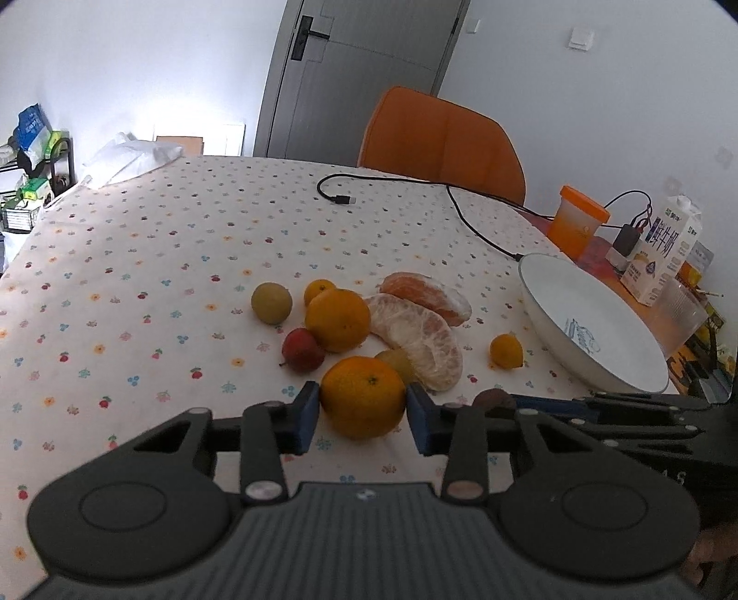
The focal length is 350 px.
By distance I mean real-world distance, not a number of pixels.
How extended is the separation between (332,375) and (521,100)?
1.390 metres

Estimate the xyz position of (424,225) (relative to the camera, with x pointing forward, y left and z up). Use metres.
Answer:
(0.404, -0.071, 0.099)

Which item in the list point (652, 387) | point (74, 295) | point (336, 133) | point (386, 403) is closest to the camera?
point (386, 403)

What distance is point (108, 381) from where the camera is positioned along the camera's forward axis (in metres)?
0.144

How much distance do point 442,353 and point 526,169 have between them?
1180mm

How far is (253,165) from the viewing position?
430mm

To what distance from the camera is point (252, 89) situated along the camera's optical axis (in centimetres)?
129.8

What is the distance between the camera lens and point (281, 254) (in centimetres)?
27.8

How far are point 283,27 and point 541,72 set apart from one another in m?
1.109

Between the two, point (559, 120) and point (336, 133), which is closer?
point (559, 120)

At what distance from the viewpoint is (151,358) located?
0.166 metres

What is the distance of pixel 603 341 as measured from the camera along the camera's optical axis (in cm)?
31.0

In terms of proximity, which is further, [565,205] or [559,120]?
[559,120]

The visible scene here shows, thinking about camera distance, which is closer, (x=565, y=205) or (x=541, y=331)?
(x=541, y=331)

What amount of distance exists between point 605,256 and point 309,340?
29.35 inches

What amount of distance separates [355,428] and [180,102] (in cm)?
168.8

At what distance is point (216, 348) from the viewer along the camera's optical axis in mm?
187

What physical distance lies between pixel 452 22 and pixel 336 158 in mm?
1003

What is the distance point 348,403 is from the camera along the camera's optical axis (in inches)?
5.76

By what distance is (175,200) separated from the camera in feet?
0.998

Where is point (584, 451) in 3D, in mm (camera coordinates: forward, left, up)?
(70, -57, -37)

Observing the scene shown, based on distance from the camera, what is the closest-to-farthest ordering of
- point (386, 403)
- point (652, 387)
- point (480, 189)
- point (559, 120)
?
1. point (386, 403)
2. point (652, 387)
3. point (480, 189)
4. point (559, 120)

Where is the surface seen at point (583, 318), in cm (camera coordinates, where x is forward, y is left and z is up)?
(33.3, -24.7, -1.2)
